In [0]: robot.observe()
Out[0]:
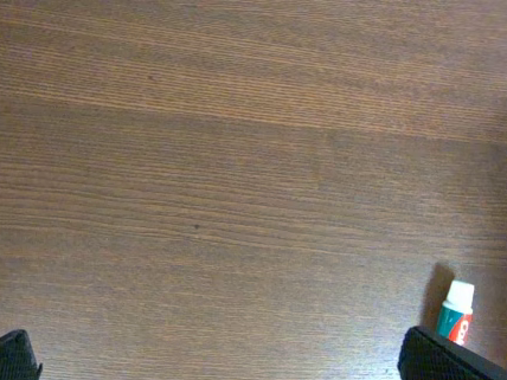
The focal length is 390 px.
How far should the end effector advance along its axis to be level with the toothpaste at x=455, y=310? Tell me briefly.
Still 176 millimetres.
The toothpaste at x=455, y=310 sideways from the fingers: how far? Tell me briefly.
Probably 191 millimetres to the right.
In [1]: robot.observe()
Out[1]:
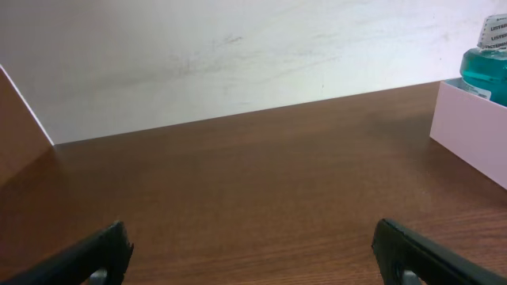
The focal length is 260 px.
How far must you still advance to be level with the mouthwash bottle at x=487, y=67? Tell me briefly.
The mouthwash bottle at x=487, y=67 is 249 millimetres ahead.
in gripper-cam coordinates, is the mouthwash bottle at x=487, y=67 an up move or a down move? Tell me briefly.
Up, toward the mouthwash bottle at x=487, y=67.
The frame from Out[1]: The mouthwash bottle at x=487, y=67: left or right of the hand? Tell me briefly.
Right, I think.
